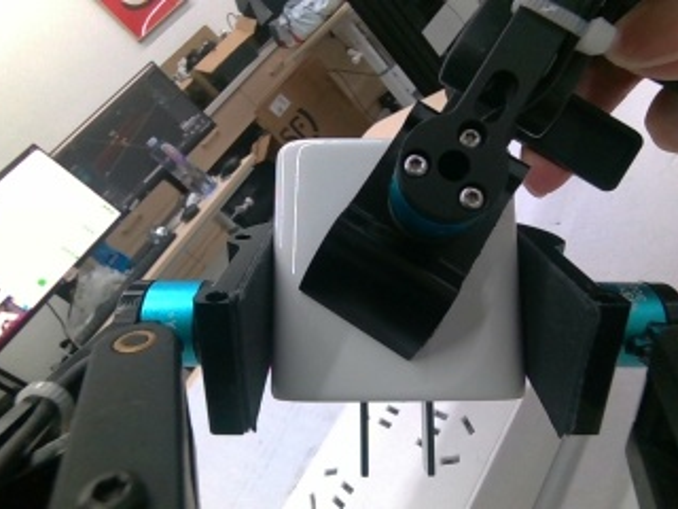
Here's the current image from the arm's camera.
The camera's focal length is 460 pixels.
1. Can you see whether pixel (359, 134) or pixel (128, 200) is farther from the camera?
(a) pixel (128, 200) (b) pixel (359, 134)
(b) pixel (359, 134)
2. Tell me how far into the scene pixel (426, 75) sits, measured from the camera.
(a) 75 centimeters (b) 131 centimeters (c) 43 centimeters
(b) 131 centimeters
3. Quick one: depth of pixel (64, 124)?
(a) 493 centimeters (b) 1013 centimeters (c) 240 centimeters (d) 2082 centimeters
(c) 240 centimeters
4. What distance is pixel (340, 270) from the camera at?
(a) 23 centimeters (b) 41 centimeters (c) 7 centimeters (d) 13 centimeters
(c) 7 centimeters
5. Give me the direct distance from pixel (128, 200) to pixel (340, 270).
(a) 353 centimeters (b) 178 centimeters
(b) 178 centimeters
6. Of pixel (634, 30) and pixel (22, 217), which has the smaller depth?
(a) pixel (22, 217) (b) pixel (634, 30)
(b) pixel (634, 30)
7. need distance pixel (426, 75) to pixel (359, 134)
(a) 77 centimeters (b) 138 centimeters
(b) 138 centimeters
